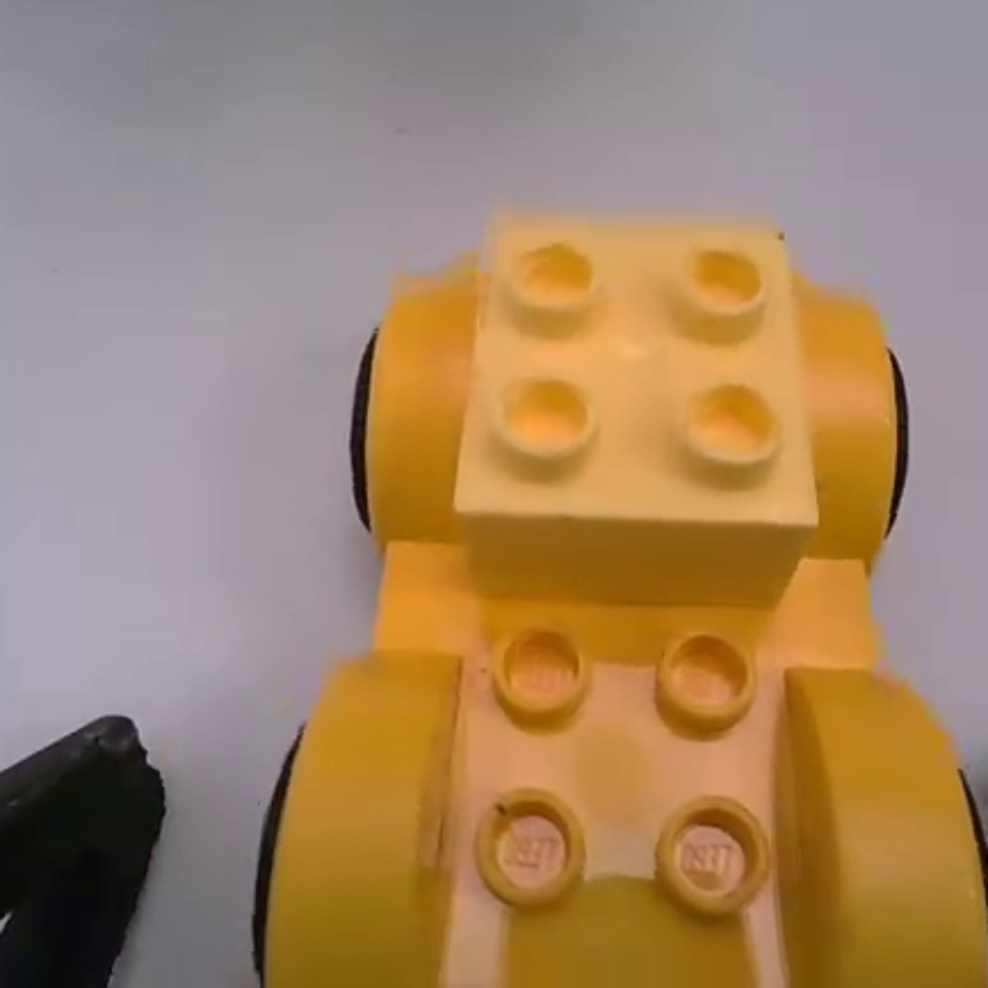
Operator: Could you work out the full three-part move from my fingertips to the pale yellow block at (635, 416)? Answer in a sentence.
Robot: The move that takes the tool tip to the pale yellow block at (635, 416), in its own frame, is 0.5 centimetres to the right, 3.9 centimetres up and 0.6 centimetres forward.
